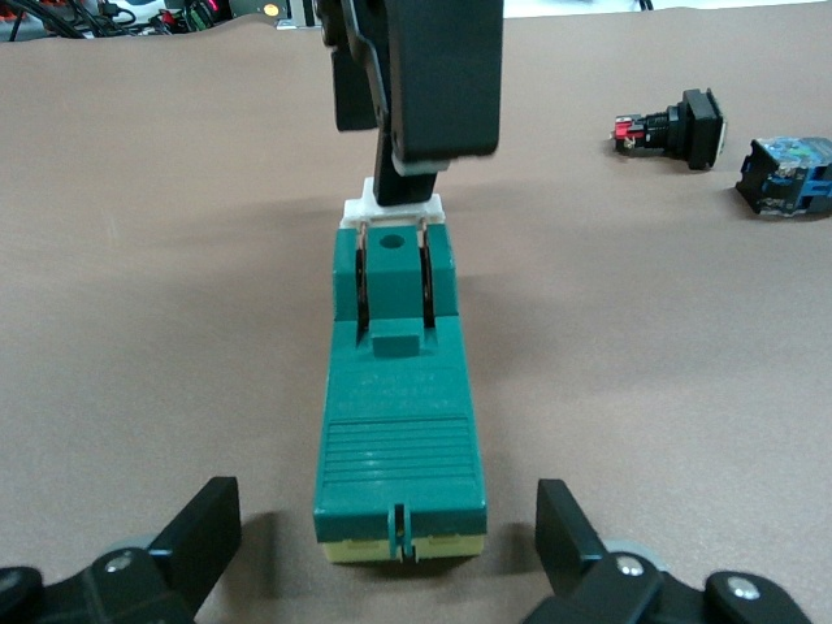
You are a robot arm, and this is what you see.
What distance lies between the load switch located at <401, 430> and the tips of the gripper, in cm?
approx. 4.0 cm

